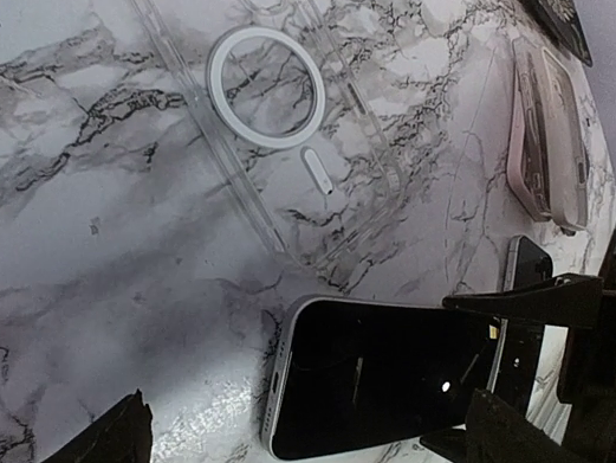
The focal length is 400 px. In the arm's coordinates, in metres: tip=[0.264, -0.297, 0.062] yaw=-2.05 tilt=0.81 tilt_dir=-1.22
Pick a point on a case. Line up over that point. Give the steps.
Case: at (316, 195)
Going straight down, the gripper lands at: (223, 374)
Offset right in the picture ≈ 0.044 m
Offset up in the picture ≈ 0.070 m
Picture right, in the arm's axes = (cos(yaw), sin(yaw)) = (cos(-2.05), sin(-2.05)) = (-0.461, -0.887)
Picture up, in the arm's axes = (-sin(yaw), cos(yaw)) = (0.887, -0.461)
Move = offset right × picture right + offset up × picture up = 0.044 × (-0.461, -0.887) + 0.070 × (0.887, -0.461) = (0.042, -0.071) m
New position = tip + move = (0.264, -0.297) + (0.042, -0.071) = (0.306, -0.368) m
Length of the move = √(0.042² + (-0.071)²) = 0.082 m
Lined up already (within 0.02 m)? 0.082 ≥ 0.02, so no
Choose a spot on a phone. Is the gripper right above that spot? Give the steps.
Phone: at (369, 373)
Going straight down, the gripper lands at: (223, 374)
Offset right in the picture ≈ 0.061 m
Offset up in the picture ≈ -0.007 m
Picture right, in the arm's axes = (cos(yaw), sin(yaw)) = (cos(-2.05), sin(-2.05)) = (-0.461, -0.887)
Picture up, in the arm's axes = (-sin(yaw), cos(yaw)) = (0.887, -0.461)
Move = offset right × picture right + offset up × picture up = 0.061 × (-0.461, -0.887) + (-0.007) × (0.887, -0.461) = (-0.034, -0.051) m
New position = tip + move = (0.264, -0.297) + (-0.034, -0.051) = (0.230, -0.348) m
Length of the move = √((-0.034)² + (-0.051)²) = 0.061 m
Lined up (within 0.02 m)? 0.061 ≥ 0.02, so no
